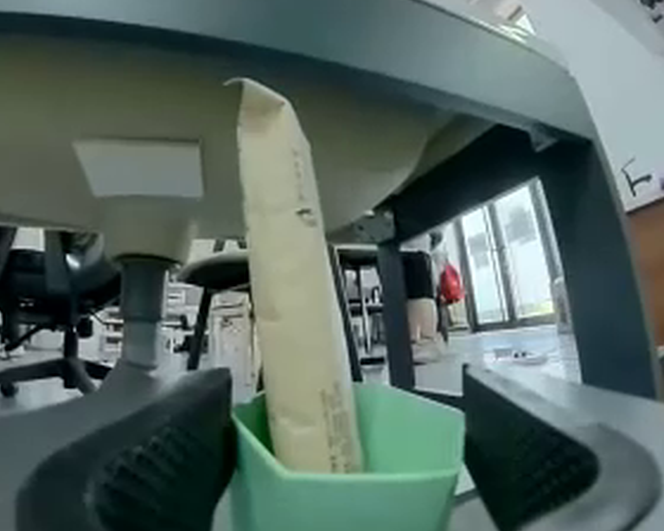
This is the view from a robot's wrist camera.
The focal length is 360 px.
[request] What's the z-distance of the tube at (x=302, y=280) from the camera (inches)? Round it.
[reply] It's about 5 inches away.
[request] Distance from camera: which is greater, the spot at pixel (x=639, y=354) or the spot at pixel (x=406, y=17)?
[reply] The spot at pixel (x=639, y=354).
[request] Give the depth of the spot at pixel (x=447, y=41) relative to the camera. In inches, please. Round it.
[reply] Approximately 8 inches.
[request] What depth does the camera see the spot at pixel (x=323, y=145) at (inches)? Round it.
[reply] I'd say 10 inches.
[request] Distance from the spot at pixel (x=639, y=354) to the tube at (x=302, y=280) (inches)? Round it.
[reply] The distance is about 11 inches.
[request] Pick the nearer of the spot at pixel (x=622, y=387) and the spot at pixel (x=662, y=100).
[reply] The spot at pixel (x=622, y=387) sits closer.
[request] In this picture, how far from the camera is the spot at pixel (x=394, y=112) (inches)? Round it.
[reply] It's 9 inches away.
